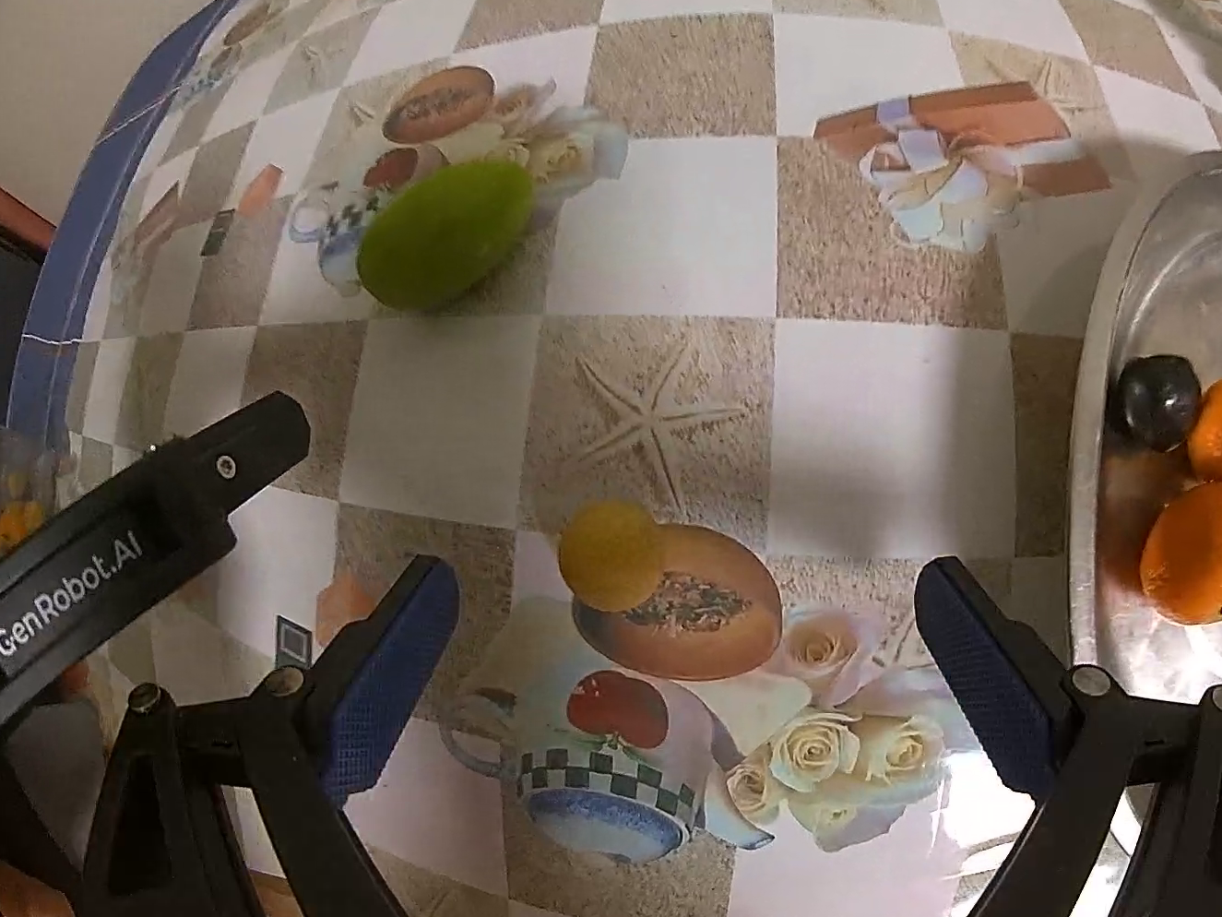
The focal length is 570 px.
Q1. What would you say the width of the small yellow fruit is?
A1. Approx. 2.4 centimetres

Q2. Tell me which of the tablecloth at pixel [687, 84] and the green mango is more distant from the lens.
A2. The tablecloth

